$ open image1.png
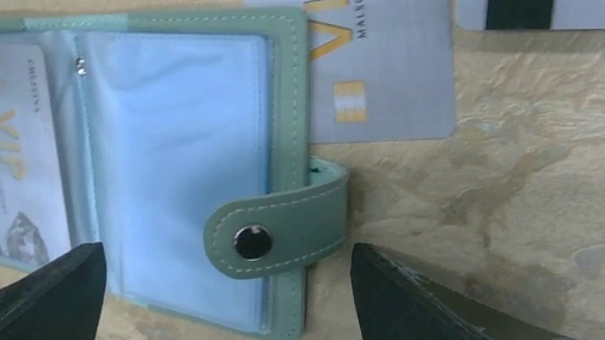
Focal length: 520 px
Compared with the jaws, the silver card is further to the left in the image.
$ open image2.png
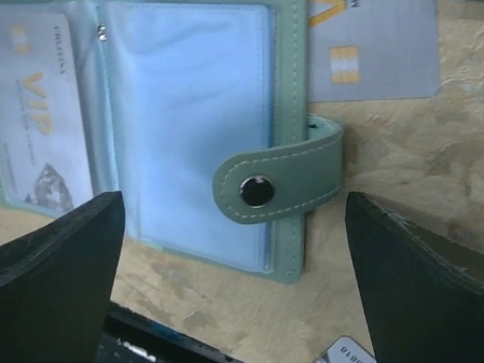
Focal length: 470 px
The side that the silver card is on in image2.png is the left.
